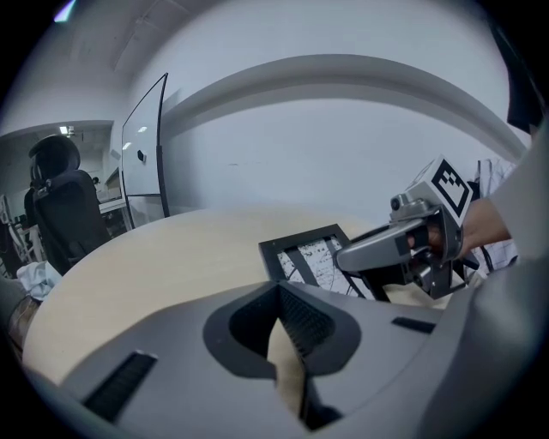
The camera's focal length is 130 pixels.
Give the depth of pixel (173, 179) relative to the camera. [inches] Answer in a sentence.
It's 40.4 in away.
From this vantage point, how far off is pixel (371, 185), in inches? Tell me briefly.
Roughly 21.0 in from the viewpoint.
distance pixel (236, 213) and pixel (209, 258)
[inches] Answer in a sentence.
That's roughly 12.9 in.
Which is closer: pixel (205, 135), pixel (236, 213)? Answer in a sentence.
The nearer one is pixel (236, 213).
